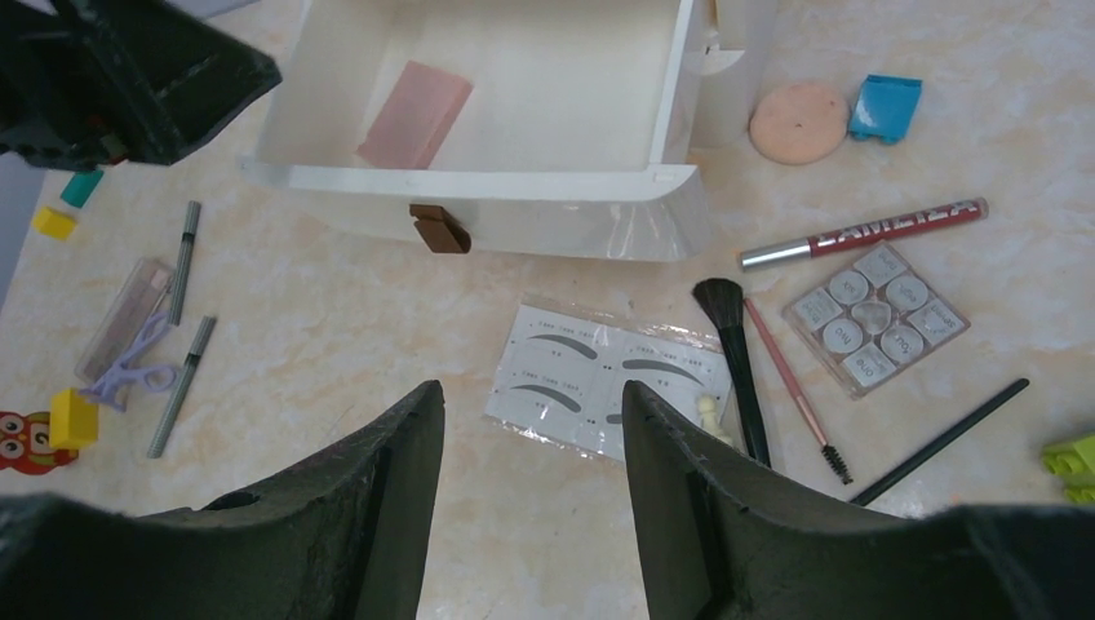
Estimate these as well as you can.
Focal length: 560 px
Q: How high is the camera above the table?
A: 35.2 cm.
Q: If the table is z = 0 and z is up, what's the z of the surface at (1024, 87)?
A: 0.0 cm.
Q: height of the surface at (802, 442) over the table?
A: 0.0 cm.
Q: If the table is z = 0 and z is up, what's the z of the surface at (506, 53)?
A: 8.9 cm.
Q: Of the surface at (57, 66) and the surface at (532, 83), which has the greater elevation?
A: The surface at (57, 66).
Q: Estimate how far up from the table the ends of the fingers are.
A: 21.4 cm.
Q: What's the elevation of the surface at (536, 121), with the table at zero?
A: 8.6 cm.
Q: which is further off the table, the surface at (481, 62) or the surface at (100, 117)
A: The surface at (100, 117).
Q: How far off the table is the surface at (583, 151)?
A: 8.6 cm.
